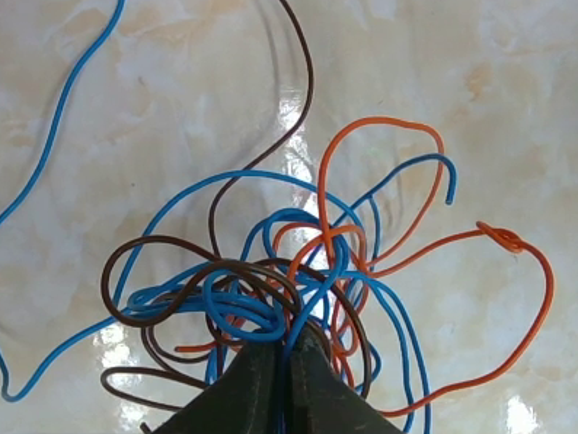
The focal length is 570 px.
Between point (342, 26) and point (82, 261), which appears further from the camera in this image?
point (342, 26)

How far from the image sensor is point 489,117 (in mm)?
257

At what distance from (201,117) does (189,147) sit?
1.2 cm

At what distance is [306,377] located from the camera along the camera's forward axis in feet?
0.34

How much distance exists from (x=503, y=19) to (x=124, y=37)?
159mm

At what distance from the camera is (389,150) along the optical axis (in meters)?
0.24

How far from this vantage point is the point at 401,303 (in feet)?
0.82

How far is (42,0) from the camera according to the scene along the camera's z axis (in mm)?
189

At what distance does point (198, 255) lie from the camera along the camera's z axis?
0.22m

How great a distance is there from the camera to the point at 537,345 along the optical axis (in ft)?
0.94

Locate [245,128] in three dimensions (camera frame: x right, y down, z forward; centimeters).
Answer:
(-1.7, -3.3, 21.8)

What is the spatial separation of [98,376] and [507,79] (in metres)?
0.21

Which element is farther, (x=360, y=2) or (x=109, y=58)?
(x=360, y=2)

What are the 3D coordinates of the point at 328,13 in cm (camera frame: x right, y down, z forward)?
(1.5, -7.7, 22.4)

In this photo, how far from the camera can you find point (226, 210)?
21.9 cm

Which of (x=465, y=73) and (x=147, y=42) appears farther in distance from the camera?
(x=465, y=73)

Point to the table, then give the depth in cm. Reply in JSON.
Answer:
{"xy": [535, 38], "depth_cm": 26.0}

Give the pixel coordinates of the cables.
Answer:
[256, 292]

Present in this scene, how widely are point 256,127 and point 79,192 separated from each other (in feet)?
0.23
